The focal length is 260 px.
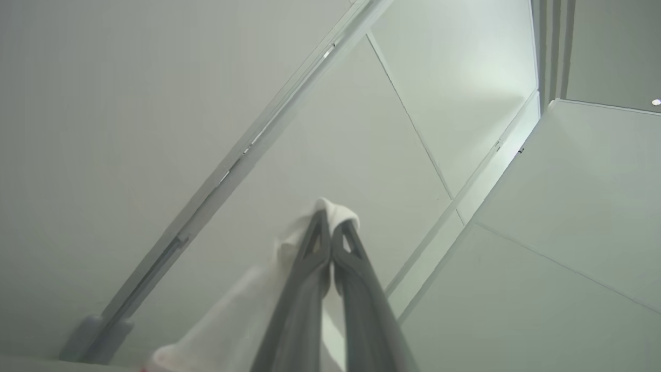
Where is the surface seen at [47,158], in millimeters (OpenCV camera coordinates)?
(-506, -51, 460)

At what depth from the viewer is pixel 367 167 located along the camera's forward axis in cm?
92.5

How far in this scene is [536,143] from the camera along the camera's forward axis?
3.902ft

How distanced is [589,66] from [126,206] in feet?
5.675

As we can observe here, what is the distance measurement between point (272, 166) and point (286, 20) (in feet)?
1.147

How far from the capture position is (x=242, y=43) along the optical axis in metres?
0.587

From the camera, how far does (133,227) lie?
1.903ft

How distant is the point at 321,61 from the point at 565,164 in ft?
3.831

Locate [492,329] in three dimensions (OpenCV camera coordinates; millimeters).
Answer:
(629, 556, 972)

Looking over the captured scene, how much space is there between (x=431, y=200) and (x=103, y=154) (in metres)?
1.159

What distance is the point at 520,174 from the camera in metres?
1.193

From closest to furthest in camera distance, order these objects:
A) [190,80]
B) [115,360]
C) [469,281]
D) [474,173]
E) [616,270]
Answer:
[190,80]
[115,360]
[616,270]
[469,281]
[474,173]

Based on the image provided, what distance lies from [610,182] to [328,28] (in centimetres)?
122.7

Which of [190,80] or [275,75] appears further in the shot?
[275,75]

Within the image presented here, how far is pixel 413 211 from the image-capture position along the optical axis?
1171 mm

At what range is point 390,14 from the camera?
29.32 inches

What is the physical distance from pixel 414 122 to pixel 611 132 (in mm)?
916

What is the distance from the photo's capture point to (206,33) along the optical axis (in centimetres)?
54.2

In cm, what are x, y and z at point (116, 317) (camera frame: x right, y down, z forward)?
(-52.8, 32.3, 62.3)

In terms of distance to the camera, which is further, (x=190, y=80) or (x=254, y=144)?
(x=254, y=144)

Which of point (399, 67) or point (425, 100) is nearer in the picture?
point (399, 67)

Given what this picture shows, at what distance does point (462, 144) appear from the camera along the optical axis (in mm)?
1142

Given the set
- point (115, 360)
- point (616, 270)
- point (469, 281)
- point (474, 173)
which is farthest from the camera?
point (474, 173)
